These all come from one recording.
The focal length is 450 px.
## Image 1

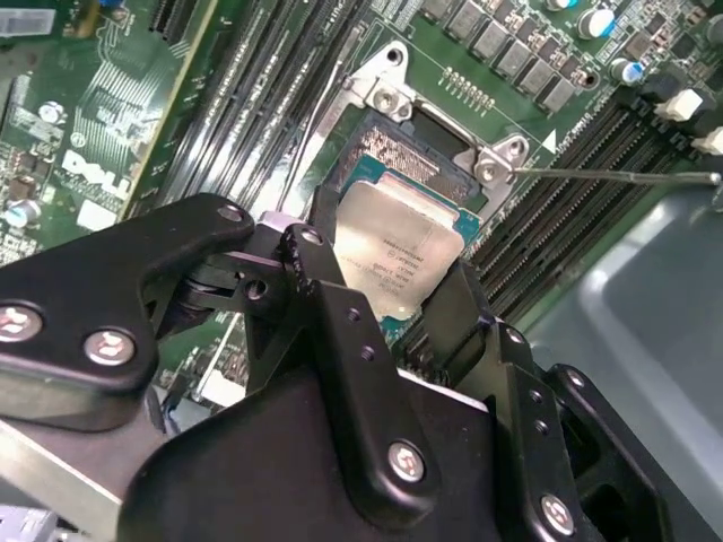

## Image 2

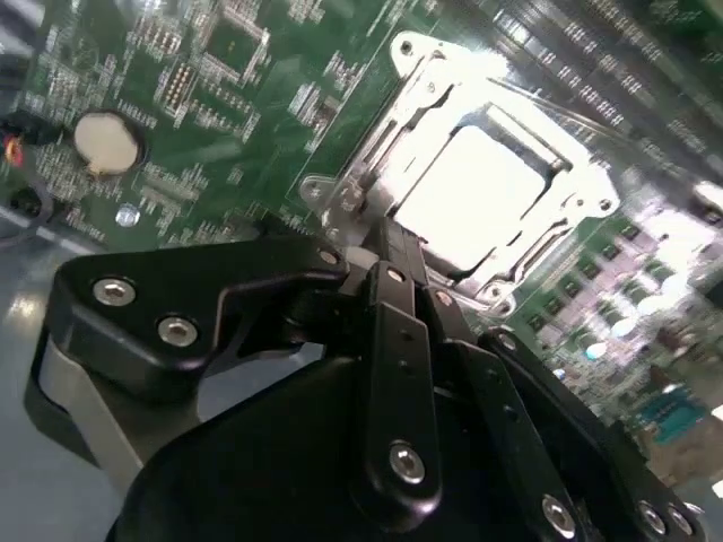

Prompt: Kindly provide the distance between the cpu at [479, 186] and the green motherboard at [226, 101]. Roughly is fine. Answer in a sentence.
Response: The cpu at [479, 186] and the green motherboard at [226, 101] are 9 centimeters apart.

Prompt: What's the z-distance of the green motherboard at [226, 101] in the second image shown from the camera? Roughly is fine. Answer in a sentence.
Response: The scene depth at the green motherboard at [226, 101] in the second image shown is 15 centimeters.

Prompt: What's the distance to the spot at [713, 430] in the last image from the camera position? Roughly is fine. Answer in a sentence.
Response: As far as I can tell, the spot at [713, 430] in the last image is 21 centimeters from the camera.

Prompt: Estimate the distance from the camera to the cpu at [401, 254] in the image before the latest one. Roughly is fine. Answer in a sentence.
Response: As far as I can tell, the cpu at [401, 254] in the image before the latest one is 14 centimeters from the camera.

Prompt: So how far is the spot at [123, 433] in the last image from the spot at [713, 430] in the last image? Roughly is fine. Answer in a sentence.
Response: The vector from the spot at [123, 433] in the last image to the spot at [713, 430] in the last image has a length of 25 centimeters.

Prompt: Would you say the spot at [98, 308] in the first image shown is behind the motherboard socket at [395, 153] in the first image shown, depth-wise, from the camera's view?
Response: no

